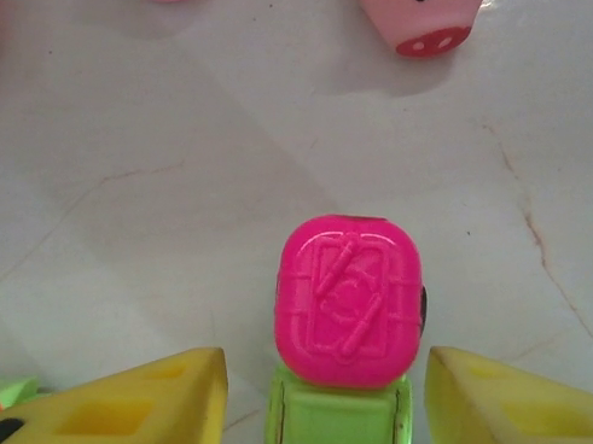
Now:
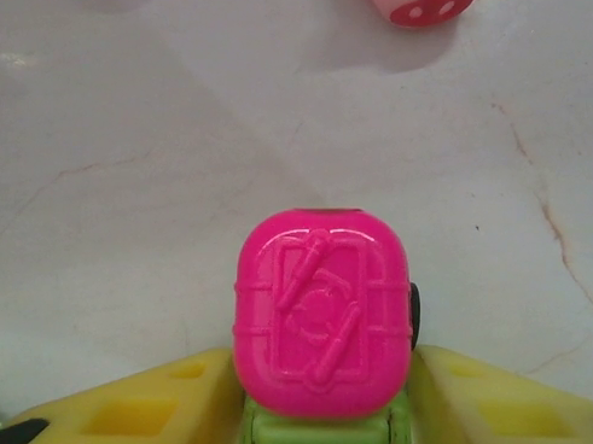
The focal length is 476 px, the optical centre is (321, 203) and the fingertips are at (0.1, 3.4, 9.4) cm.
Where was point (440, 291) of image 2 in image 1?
[434, 286]
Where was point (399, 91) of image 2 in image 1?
[402, 112]
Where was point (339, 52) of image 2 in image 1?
[351, 77]
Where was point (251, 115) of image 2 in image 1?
[274, 130]
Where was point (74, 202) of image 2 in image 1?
[116, 204]
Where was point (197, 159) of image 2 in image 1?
[225, 169]
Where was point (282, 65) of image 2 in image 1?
[300, 88]
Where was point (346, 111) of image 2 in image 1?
[355, 129]
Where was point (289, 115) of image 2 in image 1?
[306, 131]
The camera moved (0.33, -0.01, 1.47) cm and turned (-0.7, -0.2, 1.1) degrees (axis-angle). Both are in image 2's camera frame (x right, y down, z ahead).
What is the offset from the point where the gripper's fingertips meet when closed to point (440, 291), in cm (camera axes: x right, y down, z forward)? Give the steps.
Match in image 1: (434, 286)
Lens distortion: small
Without the rotation = (434, 286) rotated by (0.7, 0.2, -1.1) degrees = (437, 278)
Parallax in y = 278 − 291 = -13 px
Pixels from centre = 278 − 203 = 75 px
Depth = (focal length × move down − pixels from centre × move ahead) ÷ parallax = (476 × (-0.01) − 75 × 1.47) ÷ (-13) = (-4.76 − 110.25) ÷ (-13) = -115.01 ÷ (-13) = 8.8 cm
Right of the camera = (x − centre x) × depth ÷ focal length = (440 − 321) × 8.8 ÷ 476 = 2.2 cm
Down from the camera = (y − centre y) × depth ÷ focal length = (291 − 203) × 8.8 ÷ 476 = 1.6 cm
Offset = (right, down, depth) − fingertips = (2.2, 1.6, 8.8) − (0.1, 3.4, 9.4) = (2.1, -1.8, -0.6) cm
Would closing now pinch that exact spot? maybe
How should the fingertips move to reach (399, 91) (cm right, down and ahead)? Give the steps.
Match in image 1: (402, 112)
Lens distortion: small
Without the rotation = (402, 112) rotated by (0.7, 0.2, -1.1) degrees = (402, 104)
Parallax in y = 104 − 91 = 13 px
Pixels from centre = 104 − 203 = -99 px
Depth = (focal length × move down − pixels from centre × move ahead) ÷ parallax = (476 × (-0.01) − (-99) × 1.47) ÷ 13 = (-4.76 − (-145.53)) ÷ 13 = 140.77 ÷ 13 = 10.8 cm
Right of the camera = (x − centre x) × depth ÷ focal length = (399 − 321) × 10.8 ÷ 476 = 1.8 cm
Down from the camera = (y − centre y) × depth ÷ focal length = (91 − 203) × 10.8 ÷ 476 = -2.5 cm
Offset = (right, down, depth) − fingertips = (1.8, -2.5, 10.8) − (0.1, 3.4, 9.4) = (1.7, -5.9, 1.4) cm
Would closing now pinch that exact spot? no
